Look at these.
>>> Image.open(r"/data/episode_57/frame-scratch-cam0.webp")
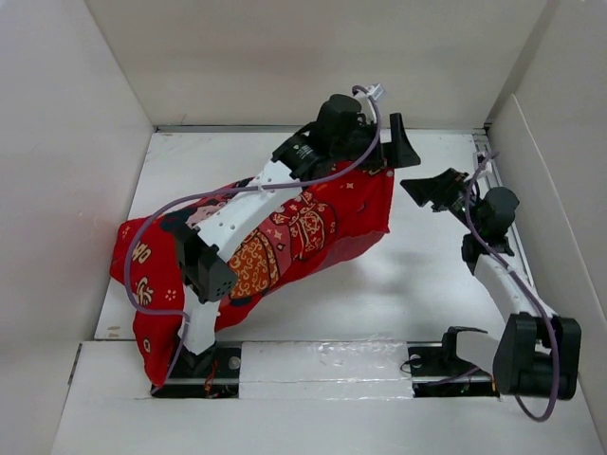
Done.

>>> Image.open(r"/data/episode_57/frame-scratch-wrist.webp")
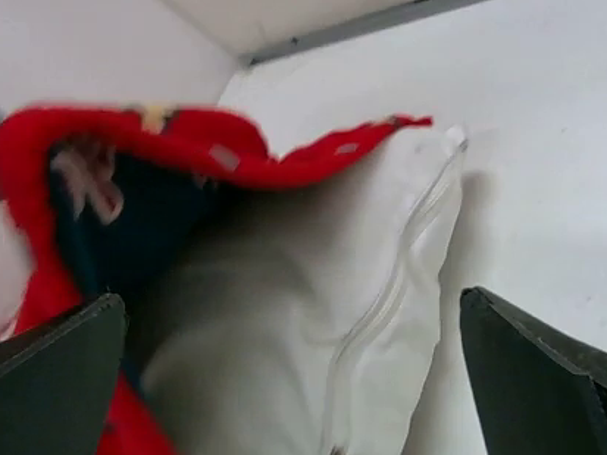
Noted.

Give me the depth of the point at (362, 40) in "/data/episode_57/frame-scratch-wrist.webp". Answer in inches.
28.5
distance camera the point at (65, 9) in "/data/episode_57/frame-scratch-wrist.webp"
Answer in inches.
33.1
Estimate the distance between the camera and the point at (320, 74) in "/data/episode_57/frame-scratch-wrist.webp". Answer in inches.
30.1
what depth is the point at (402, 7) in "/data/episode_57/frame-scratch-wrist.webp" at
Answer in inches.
27.1
